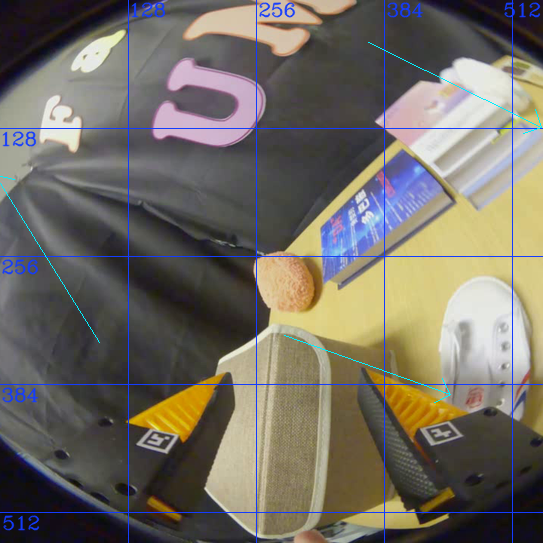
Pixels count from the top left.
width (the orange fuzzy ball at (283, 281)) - 117 millimeters
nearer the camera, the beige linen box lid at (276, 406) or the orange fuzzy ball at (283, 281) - the beige linen box lid
